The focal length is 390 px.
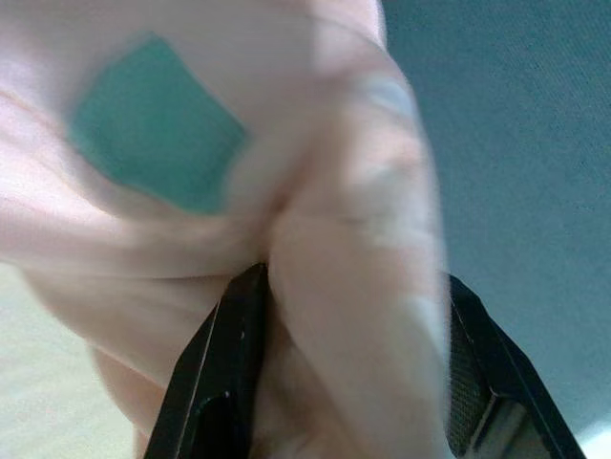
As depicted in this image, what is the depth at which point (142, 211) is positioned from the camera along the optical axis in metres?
0.093

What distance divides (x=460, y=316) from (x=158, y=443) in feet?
0.188

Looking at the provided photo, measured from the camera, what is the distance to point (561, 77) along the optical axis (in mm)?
142

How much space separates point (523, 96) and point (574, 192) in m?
0.046

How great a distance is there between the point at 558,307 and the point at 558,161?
8.4 centimetres

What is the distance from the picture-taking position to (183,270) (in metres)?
0.099

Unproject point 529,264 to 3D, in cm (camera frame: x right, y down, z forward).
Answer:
(11.3, 2.0, 19.5)

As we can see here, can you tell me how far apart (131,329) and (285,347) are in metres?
0.047

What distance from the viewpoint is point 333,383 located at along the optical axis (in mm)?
74

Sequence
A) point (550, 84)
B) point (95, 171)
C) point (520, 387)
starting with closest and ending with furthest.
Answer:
1. point (520, 387)
2. point (95, 171)
3. point (550, 84)

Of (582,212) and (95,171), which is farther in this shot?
(582,212)

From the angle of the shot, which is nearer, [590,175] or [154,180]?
[154,180]

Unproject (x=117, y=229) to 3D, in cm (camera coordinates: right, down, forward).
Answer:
(-4.7, 0.1, 9.6)

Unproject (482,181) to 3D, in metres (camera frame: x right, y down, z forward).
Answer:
(0.085, -0.021, 0.186)

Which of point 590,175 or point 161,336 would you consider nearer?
point 161,336

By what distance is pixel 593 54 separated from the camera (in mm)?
132

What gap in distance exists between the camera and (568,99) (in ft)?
0.473

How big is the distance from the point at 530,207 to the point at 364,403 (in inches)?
5.82

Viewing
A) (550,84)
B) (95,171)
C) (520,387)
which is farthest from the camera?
(550,84)

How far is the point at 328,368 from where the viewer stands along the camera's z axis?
0.245 feet

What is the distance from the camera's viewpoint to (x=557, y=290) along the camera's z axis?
0.634 feet

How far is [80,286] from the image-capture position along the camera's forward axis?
103 millimetres

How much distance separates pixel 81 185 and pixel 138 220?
0.015m
